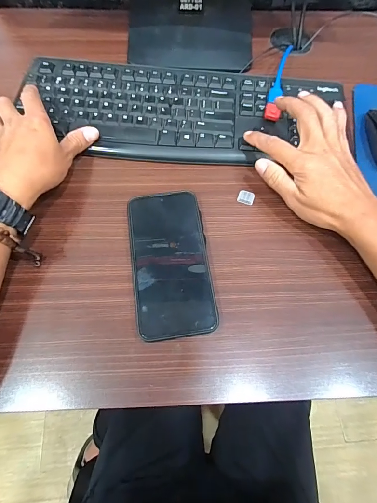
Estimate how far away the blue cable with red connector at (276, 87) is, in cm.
40.5
